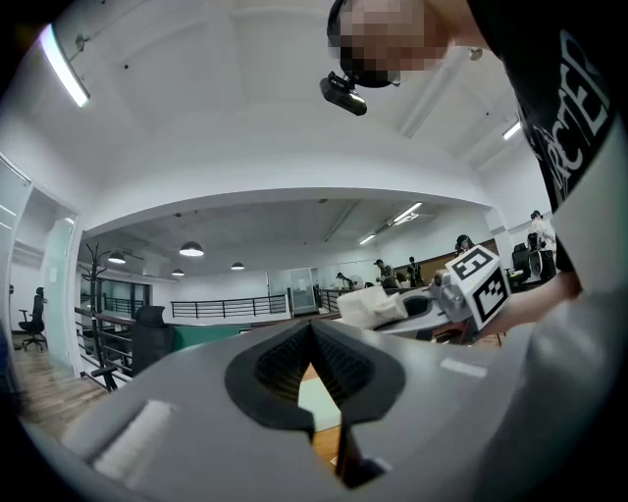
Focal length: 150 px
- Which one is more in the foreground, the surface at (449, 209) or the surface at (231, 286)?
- The surface at (449, 209).
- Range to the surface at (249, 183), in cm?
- About 125 cm.
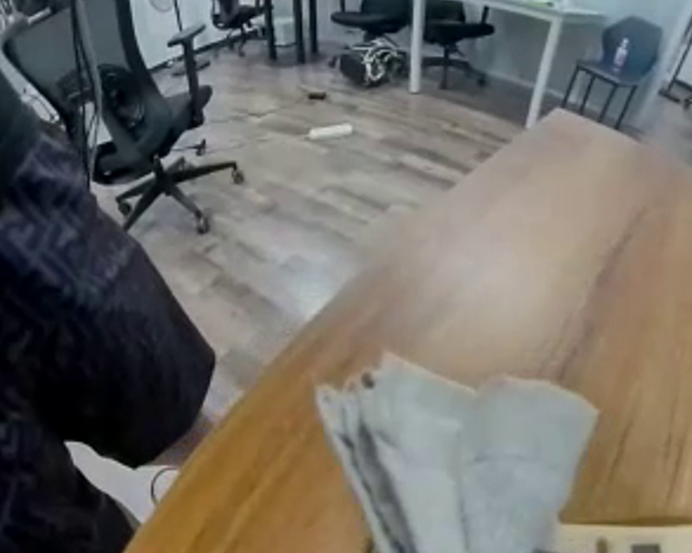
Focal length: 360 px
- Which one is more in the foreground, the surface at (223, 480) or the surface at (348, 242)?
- The surface at (223, 480).
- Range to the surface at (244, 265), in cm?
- About 144 cm.
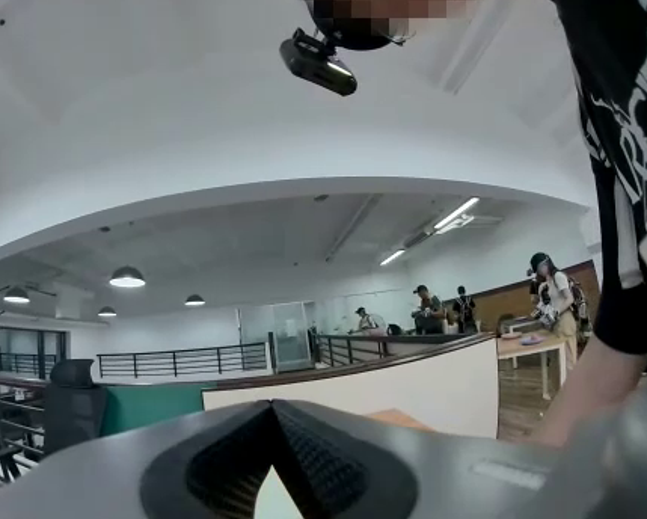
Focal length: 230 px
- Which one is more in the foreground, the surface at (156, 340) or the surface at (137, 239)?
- The surface at (137, 239).
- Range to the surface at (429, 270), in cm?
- About 568 cm.
